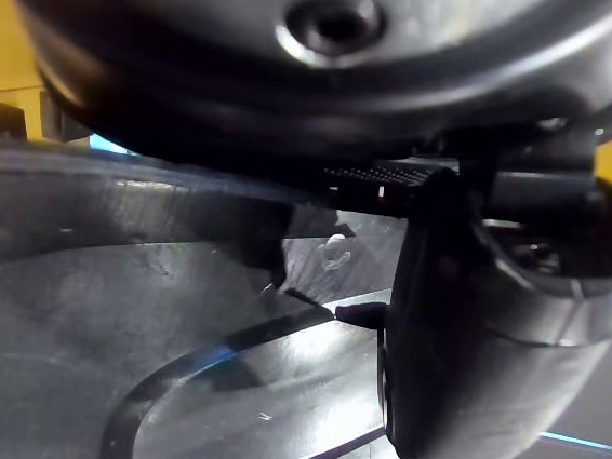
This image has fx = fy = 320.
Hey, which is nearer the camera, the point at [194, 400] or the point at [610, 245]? The point at [610, 245] is the nearer one.
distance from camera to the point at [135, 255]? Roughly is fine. That's 7 centimeters.
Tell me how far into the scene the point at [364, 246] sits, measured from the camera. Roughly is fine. Estimated at 10 centimeters.
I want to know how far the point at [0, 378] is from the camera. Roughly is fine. Close to 7 centimeters.
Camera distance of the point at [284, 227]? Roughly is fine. The camera is 8 centimeters from the point at [284, 227].
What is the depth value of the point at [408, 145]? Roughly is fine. Close to 6 centimeters.
